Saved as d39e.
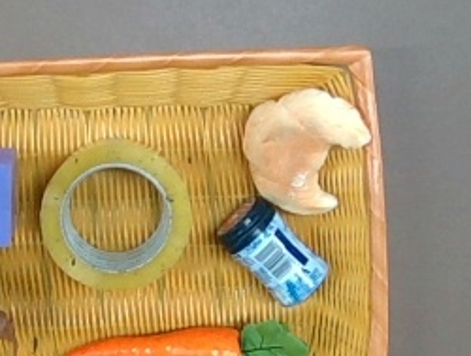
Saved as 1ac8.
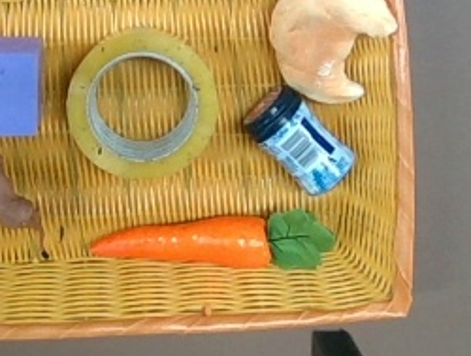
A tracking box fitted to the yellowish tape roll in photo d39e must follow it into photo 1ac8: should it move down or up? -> Up
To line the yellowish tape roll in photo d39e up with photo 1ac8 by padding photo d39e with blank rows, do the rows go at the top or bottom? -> Bottom
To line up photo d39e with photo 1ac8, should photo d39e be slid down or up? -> Up
